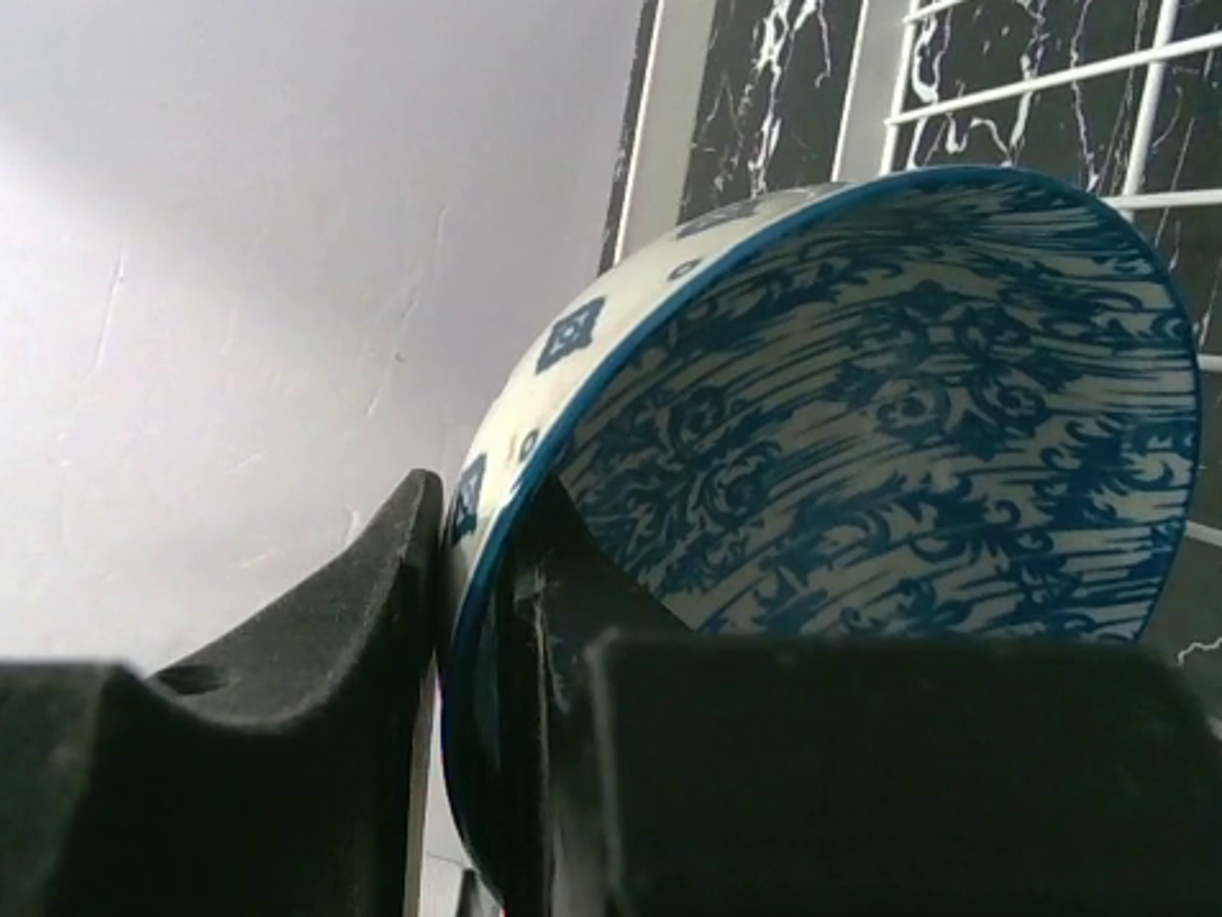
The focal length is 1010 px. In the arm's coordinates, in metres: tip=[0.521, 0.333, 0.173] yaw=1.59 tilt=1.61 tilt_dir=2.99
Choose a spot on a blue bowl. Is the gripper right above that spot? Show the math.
Blue bowl: at (887, 405)
Going straight down, the gripper lands at: (1097, 587)
Offset right in the picture ≈ 0.011 m (measured parallel to the ground, though from here the point appears left of the landing spot)
Offset up in the picture ≈ 0.023 m
Picture right, in the arm's axes = (cos(yaw), sin(yaw)) = (cos(1.59), sin(1.59)) = (-0.019, 1.000)
Picture up, in the arm's axes = (-sin(yaw), cos(yaw)) = (-1.000, -0.019)
Move = offset right · picture right + offset up · picture up = 0.011 · (-0.019, 1.000) + 0.023 · (-1.000, -0.019) = (-0.023, 0.011) m
Goal = tip + move = (0.521, 0.333) + (-0.023, 0.011) = (0.498, 0.344) m
Distance to move = √((-0.023)² + 0.011²) = 0.025 m
Lined up (within 0.02 m)? 0.025 ≥ 0.02, so no
